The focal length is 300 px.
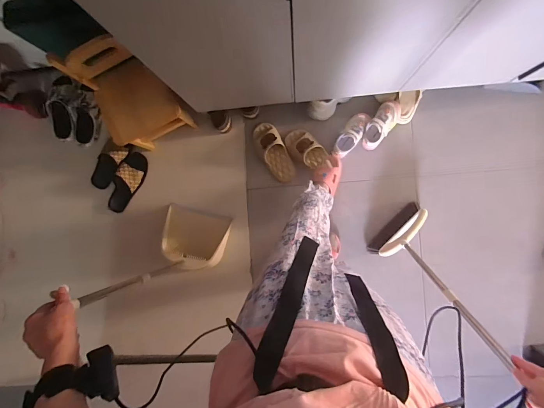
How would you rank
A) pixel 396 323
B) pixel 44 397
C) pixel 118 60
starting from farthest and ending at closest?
pixel 118 60 → pixel 396 323 → pixel 44 397

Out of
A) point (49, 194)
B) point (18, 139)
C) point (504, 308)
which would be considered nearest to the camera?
point (504, 308)

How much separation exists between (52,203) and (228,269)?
3.557ft

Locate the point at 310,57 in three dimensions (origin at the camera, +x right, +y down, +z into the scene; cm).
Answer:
(12.2, -46.6, 96.1)

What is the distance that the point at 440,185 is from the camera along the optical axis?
1.221 m

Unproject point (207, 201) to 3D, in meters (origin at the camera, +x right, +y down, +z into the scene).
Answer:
(-0.274, -0.012, 1.283)

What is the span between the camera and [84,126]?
1252mm

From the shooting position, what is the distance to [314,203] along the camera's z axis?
69.7 centimetres

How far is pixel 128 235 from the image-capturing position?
1316 millimetres

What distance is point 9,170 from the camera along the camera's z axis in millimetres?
1454

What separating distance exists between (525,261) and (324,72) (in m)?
1.057

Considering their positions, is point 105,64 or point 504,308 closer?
point 105,64

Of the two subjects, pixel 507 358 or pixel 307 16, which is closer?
pixel 507 358

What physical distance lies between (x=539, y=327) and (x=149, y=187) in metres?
1.632

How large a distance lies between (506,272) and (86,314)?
1.629 meters

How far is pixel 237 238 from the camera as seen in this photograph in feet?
4.152

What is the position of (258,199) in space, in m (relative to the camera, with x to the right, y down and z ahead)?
(-0.056, -0.017, 1.258)

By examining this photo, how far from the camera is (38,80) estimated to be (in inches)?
51.21

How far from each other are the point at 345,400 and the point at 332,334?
0.095 metres

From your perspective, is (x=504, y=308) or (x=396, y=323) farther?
(x=504, y=308)

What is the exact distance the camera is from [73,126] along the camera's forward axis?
1264 millimetres

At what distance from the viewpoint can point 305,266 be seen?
526mm

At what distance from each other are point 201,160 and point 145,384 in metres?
0.883
